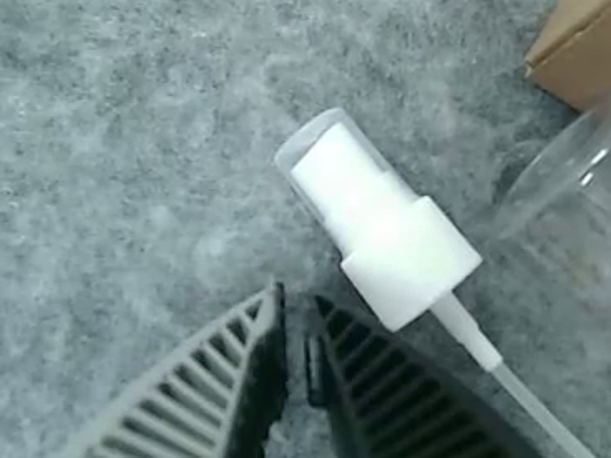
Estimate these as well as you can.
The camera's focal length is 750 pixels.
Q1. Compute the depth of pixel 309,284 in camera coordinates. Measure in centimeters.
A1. Somewhere near 14 centimeters.

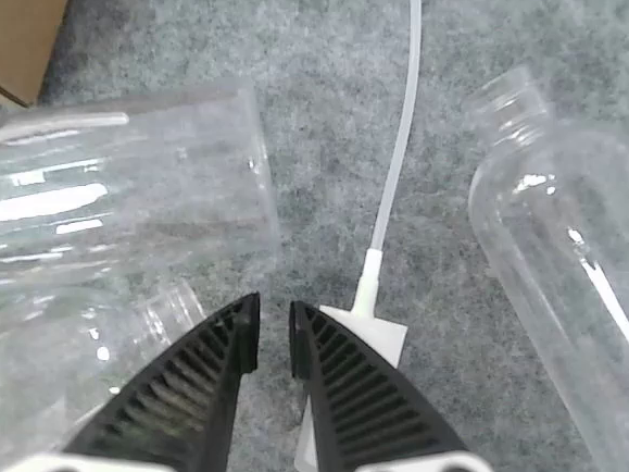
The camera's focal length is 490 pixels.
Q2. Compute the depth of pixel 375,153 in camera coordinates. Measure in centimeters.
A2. Somewhere near 15 centimeters.

